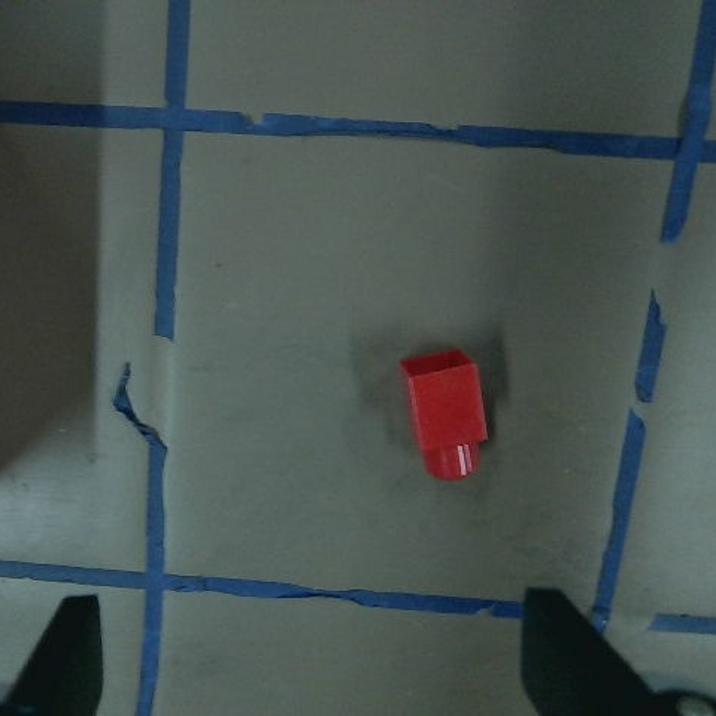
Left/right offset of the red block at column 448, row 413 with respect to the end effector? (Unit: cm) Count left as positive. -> -7.4
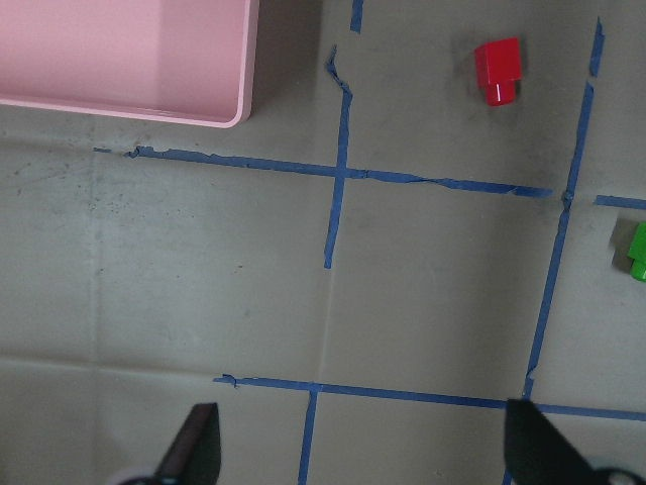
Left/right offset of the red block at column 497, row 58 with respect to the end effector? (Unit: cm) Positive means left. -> -14.5
